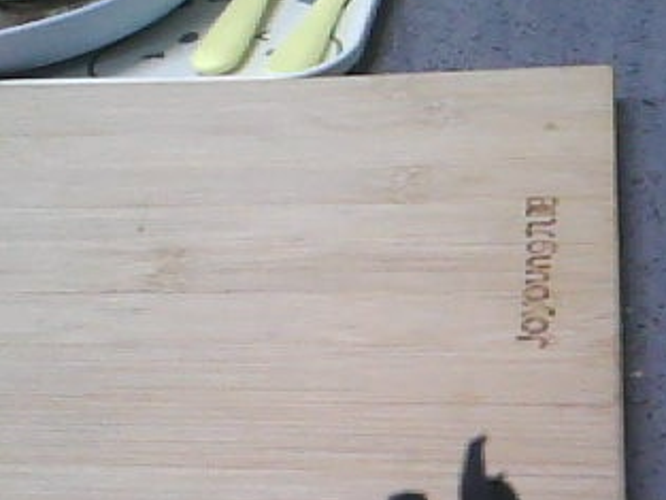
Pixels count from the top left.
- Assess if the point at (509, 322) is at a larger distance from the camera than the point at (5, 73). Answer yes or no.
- No.
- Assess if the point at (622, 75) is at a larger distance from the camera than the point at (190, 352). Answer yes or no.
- Yes.
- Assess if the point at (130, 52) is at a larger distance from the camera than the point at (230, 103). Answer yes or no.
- Yes.
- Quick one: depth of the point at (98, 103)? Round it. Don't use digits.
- Seventeen inches.
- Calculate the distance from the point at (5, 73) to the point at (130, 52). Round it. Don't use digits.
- Two inches.
